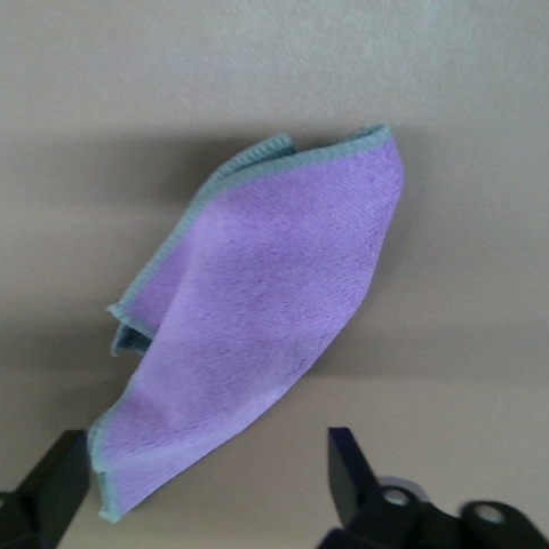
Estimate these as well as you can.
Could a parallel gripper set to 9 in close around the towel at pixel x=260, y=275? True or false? true
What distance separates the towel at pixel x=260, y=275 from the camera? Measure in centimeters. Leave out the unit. 20
